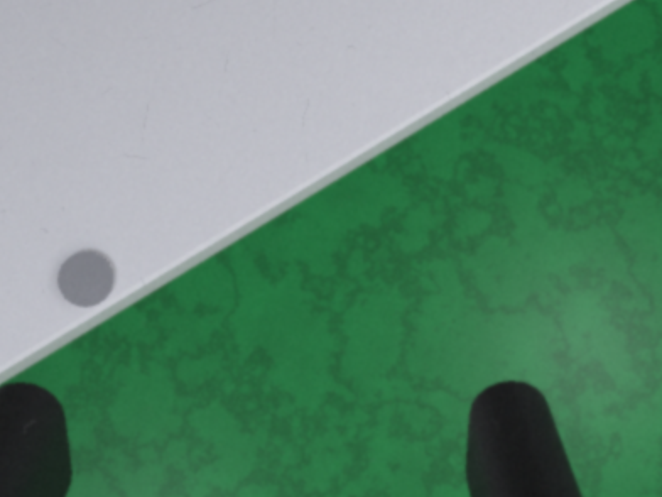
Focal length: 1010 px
Tell me how far into the scene the coin sits, measured from the camera.

Close to 42 cm.

Ignoring left-right and up-down, how far ahead of the fingers along the gripper's axis is pixel (0,125)?

Around 28 cm forward.

Should you shift left or right to be lined up with the coin?

Left.

L/R offset to pixel (0,125) from the tips?

About 13 cm to the left, I think.

